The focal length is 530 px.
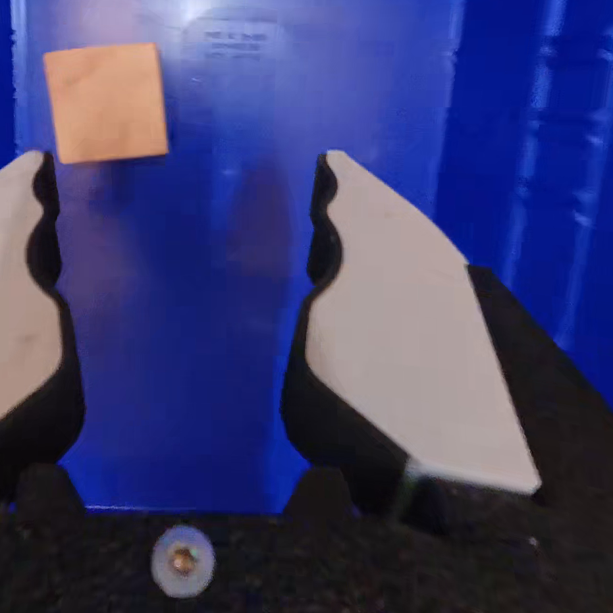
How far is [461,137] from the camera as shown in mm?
226

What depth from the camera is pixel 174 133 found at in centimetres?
20.8

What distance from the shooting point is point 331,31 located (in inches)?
8.15

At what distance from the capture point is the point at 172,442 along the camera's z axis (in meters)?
0.267

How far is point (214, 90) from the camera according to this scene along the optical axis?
205mm

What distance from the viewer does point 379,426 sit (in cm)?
7.2

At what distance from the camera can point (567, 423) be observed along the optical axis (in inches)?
3.08
